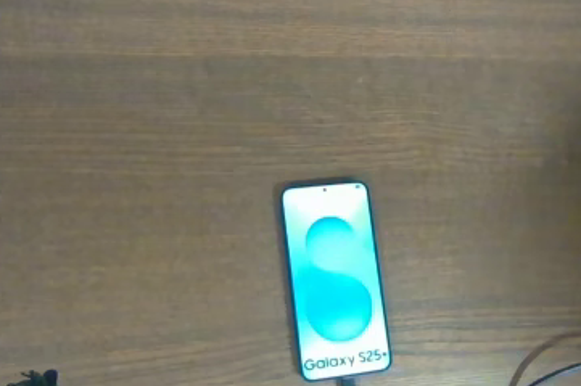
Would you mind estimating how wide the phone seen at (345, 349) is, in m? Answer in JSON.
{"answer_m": 0.073}
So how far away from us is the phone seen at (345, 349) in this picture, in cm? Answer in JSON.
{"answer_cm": 42.5}
